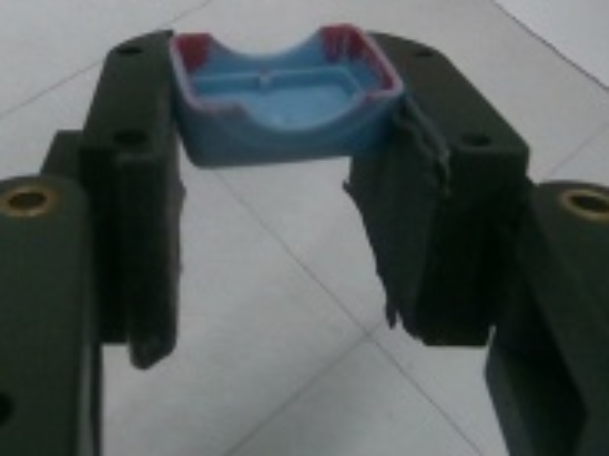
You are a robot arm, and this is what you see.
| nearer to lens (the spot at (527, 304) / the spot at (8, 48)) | The spot at (527, 304). |
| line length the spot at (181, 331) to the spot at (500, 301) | 71 mm. |
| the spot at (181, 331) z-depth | 143 mm. |
